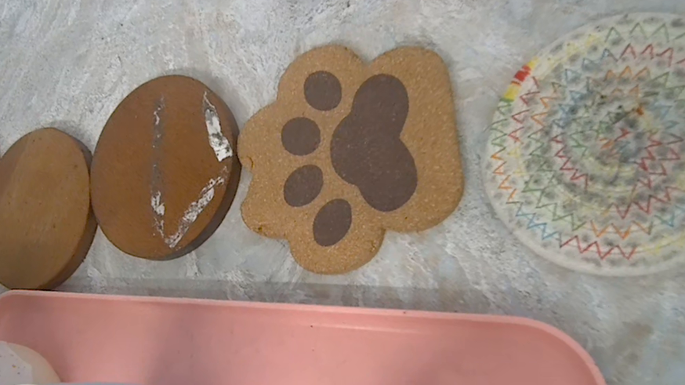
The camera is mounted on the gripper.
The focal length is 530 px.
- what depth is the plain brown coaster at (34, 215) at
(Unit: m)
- 0.377 meters.
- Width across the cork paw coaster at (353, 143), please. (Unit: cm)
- 12.2 centimeters.
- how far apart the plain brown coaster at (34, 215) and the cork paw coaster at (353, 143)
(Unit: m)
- 0.235 meters.
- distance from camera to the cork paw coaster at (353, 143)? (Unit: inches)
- 11.2 inches.
